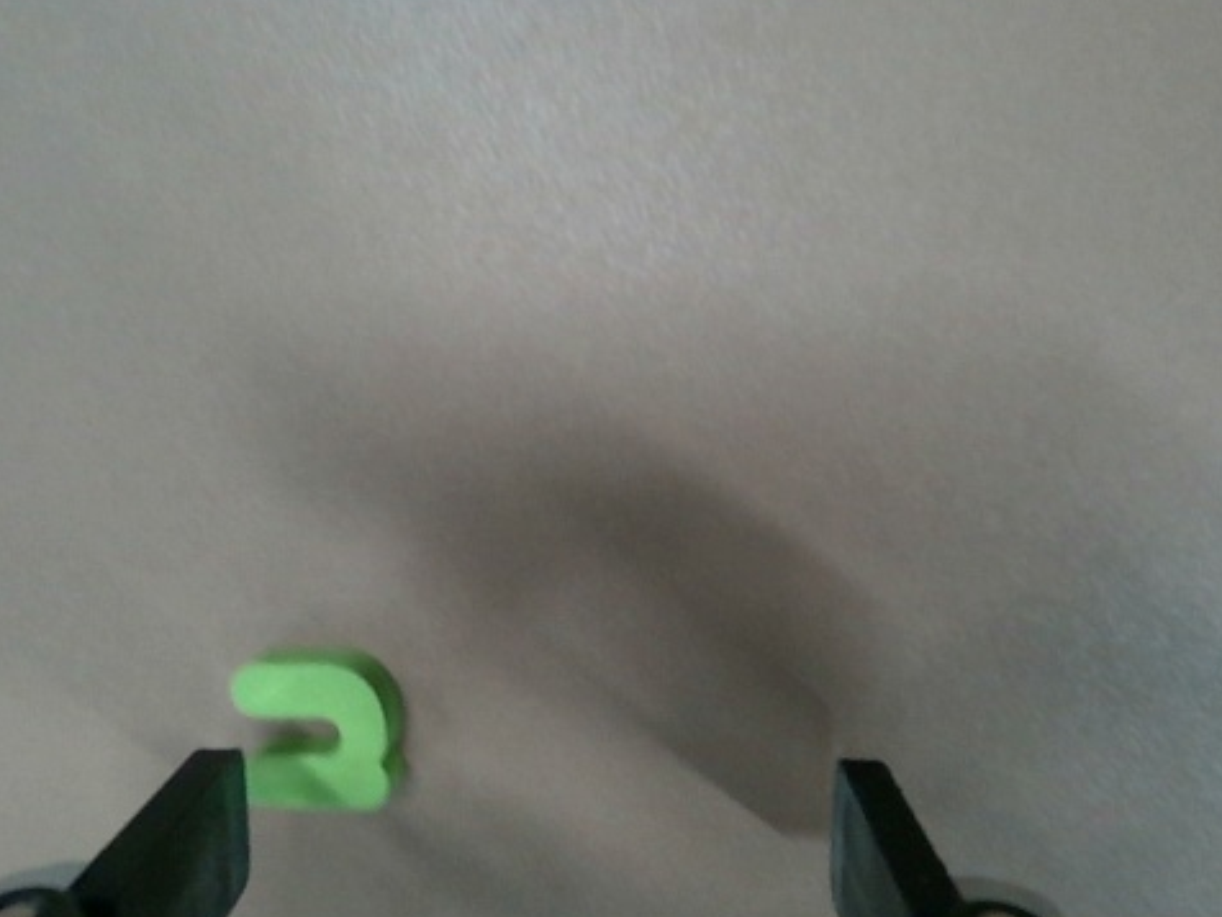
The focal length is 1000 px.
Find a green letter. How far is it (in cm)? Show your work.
Position in the image: (373, 730)
Opposite edges: (318, 651), (318, 807)
Size in the image = 807 − 651 = 156 px
Actual size ≈ 2.6 cm
Distance from the camera = focal length × actual size / size in the image = 1000 × 2.6 / 156 = 16.7 cm
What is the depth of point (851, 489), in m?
0.150
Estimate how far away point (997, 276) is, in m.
0.144
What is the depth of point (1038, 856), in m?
0.154
